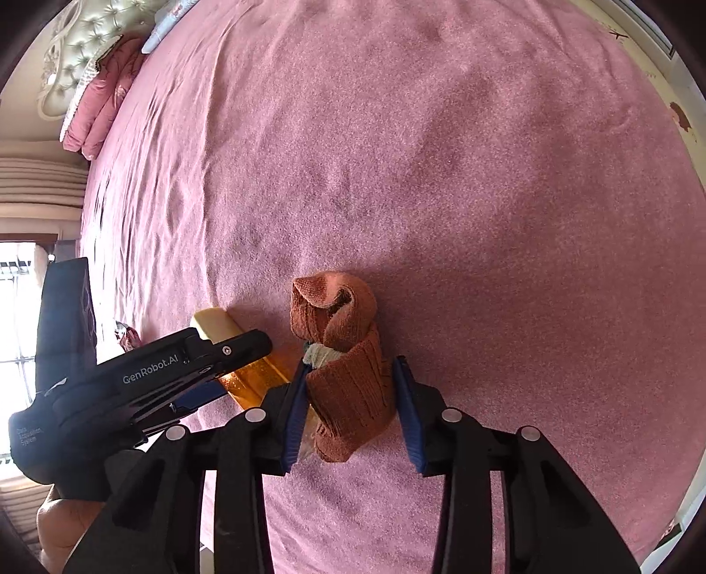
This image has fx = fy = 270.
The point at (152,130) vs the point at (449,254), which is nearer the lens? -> The point at (449,254).
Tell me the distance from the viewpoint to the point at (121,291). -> ~0.352 meters.
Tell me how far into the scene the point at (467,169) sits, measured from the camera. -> ~0.110 meters.
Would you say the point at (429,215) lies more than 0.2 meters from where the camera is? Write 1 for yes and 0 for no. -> 0
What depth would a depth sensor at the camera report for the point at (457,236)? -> ~0.113 meters.
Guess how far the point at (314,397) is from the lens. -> ~0.101 meters.
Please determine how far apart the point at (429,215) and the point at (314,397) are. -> ~0.095 meters.
